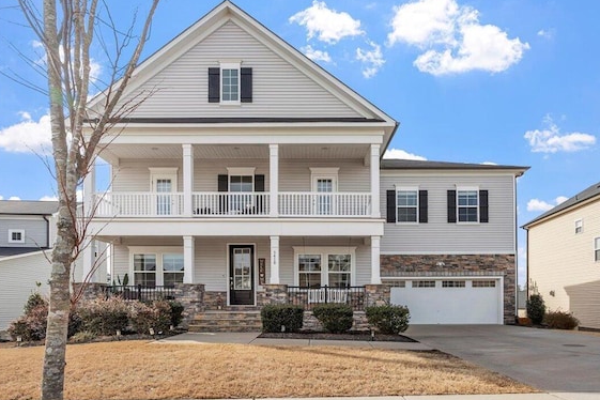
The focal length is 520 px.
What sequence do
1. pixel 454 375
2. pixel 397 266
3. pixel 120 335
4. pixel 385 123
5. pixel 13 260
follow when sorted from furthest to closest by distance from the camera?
pixel 13 260 > pixel 397 266 > pixel 385 123 > pixel 120 335 > pixel 454 375

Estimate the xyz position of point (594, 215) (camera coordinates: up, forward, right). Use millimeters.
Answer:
(-651, 21499, 12366)

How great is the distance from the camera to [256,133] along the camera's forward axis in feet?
57.7

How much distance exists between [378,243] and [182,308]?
667 cm

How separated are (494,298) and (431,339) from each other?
298 inches

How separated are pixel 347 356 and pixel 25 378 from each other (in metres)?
5.58

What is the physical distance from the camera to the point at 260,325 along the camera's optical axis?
16.5 metres

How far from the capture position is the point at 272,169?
17.4 metres

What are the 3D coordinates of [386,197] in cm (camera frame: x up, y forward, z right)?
(11, 2108, 355)

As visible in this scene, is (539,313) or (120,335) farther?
(539,313)

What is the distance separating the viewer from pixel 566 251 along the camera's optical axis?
2386 centimetres

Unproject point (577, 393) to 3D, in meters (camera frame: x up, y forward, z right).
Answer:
(-2.79, 7.38, 4.01)

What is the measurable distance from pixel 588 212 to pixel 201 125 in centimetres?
1663

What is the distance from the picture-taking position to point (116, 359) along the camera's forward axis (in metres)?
9.32

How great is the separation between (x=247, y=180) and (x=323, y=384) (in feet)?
42.7

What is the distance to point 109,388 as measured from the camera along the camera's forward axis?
765 cm

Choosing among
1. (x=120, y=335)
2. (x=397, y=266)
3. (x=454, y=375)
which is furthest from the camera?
(x=397, y=266)

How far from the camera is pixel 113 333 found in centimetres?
1392

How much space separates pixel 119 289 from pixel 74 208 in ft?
45.5

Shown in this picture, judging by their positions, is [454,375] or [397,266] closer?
[454,375]

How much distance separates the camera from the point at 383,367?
29.2ft

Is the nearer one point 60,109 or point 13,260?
point 60,109

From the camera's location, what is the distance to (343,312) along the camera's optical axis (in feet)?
48.7
